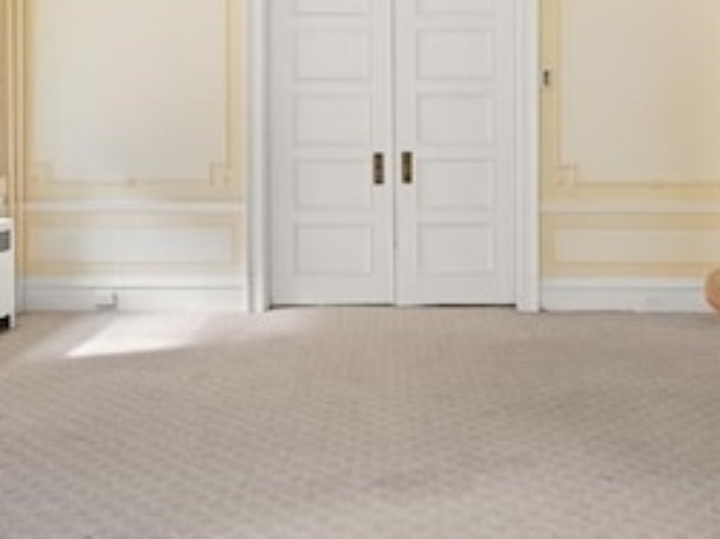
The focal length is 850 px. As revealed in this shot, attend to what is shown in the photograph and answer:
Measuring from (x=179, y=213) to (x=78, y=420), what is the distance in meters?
1.97

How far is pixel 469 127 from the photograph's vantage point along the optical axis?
5.03m

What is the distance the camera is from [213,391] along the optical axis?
143 inches

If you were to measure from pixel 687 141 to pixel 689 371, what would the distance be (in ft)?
5.45

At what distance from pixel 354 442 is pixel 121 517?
32.5 inches

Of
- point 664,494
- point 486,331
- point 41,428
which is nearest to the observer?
point 664,494

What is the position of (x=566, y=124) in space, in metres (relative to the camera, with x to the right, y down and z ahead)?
(1.23, -0.87, 4.91)

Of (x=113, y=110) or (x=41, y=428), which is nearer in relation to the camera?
(x=41, y=428)

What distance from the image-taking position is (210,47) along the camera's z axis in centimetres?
490

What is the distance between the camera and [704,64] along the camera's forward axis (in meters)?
4.77

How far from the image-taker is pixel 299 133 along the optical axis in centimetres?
509

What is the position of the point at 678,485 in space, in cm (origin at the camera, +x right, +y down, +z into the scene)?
(96, 63, 263)

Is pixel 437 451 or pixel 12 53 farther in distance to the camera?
pixel 12 53

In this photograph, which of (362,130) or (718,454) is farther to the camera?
(362,130)

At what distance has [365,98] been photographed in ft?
16.5

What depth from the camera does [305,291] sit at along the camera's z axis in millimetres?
5245

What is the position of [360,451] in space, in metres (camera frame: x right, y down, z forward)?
(0.01, 0.58, 2.94)

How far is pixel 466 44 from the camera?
4937 mm

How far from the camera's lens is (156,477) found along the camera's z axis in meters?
2.77

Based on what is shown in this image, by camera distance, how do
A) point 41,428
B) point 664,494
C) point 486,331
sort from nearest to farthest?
1. point 664,494
2. point 41,428
3. point 486,331

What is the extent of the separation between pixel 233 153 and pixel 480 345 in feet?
6.09

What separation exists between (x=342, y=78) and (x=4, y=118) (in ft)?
6.41

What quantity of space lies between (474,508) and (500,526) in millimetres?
118
